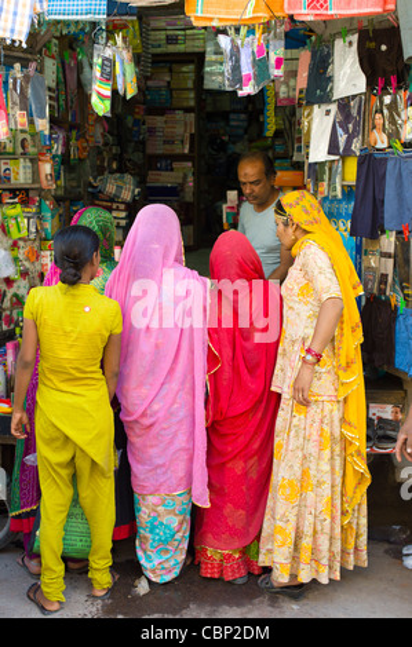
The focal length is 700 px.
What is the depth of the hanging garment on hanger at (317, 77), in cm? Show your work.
Opposite edges: (319, 40), (318, 104)
Actual size ≈ 35.5 cm
Size in pixels = √((319 - 318)² + (104 - 40)²) = 64 px
Distance from the camera = focal length × actual size / size in pixels = 700 × 35.5 / 64 = 388.3 cm
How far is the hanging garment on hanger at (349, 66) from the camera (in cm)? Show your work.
Opposite edges: (350, 34), (350, 96)
Actual size ≈ 32.4 cm
Size in pixels = 96 - 34 = 62 px
Distance from the camera = focal length × actual size / size in pixels = 700 × 32.4 / 62 = 365.8 cm
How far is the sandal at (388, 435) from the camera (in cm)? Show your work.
Opposite edges: (386, 418), (386, 449)
Actual size ≈ 16.2 cm
Size in pixels = 449 - 418 = 31 px
Distance from the camera = focal length × actual size / size in pixels = 700 × 16.2 / 31 = 365.8 cm
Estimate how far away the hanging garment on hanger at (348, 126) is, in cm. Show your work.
Opposite edges: (351, 96), (343, 157)
Actual size ≈ 32.6 cm
Size in pixels = √((351 - 343)² + (157 - 96)²) = 62 px
Distance from the camera = focal length × actual size / size in pixels = 700 × 32.6 / 62 = 368.1 cm
